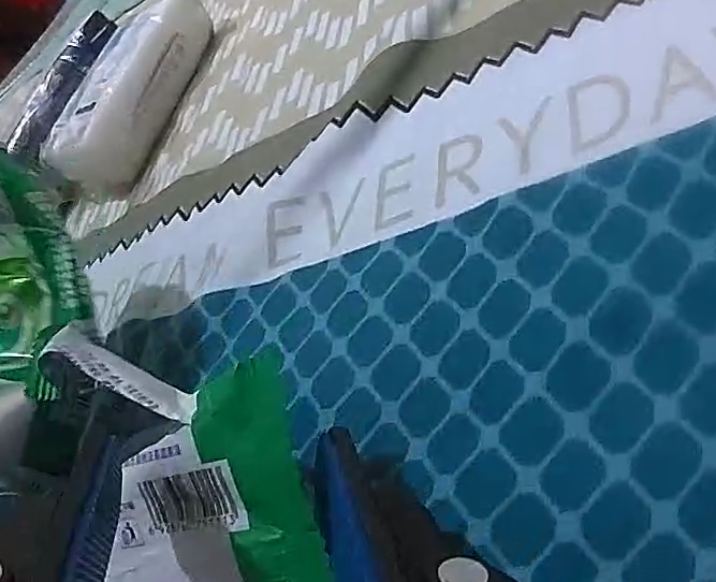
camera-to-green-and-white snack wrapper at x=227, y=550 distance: 11.5 centimeters
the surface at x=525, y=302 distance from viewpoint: 12.6 centimeters
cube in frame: NO
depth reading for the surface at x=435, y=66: 17.7 centimeters
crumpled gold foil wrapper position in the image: Not in this picture
